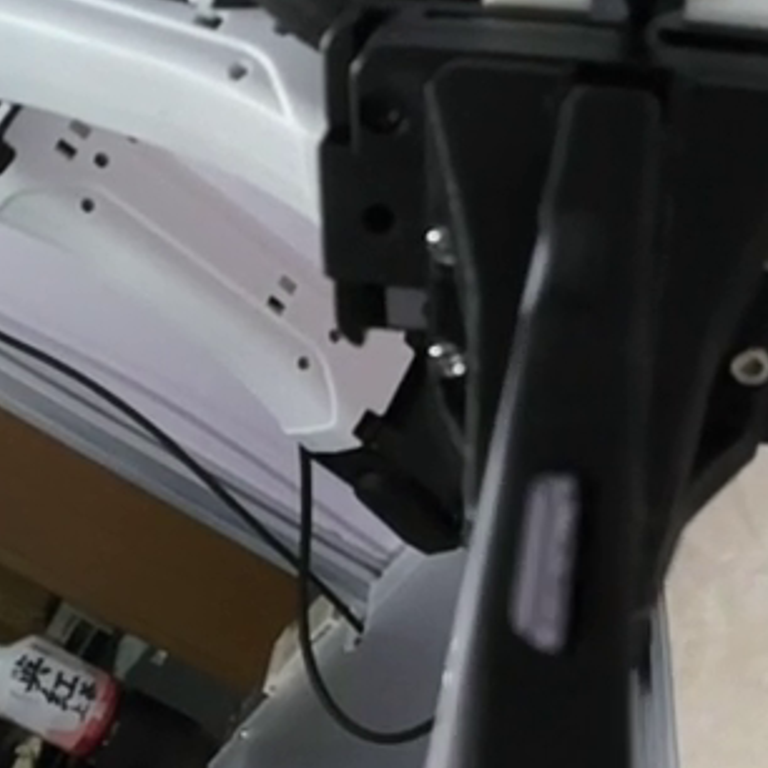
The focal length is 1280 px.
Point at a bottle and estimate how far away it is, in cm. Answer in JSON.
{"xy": [48, 693], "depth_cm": 101.6}
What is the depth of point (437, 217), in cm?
18.4
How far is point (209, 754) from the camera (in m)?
1.084
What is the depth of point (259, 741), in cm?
96.5
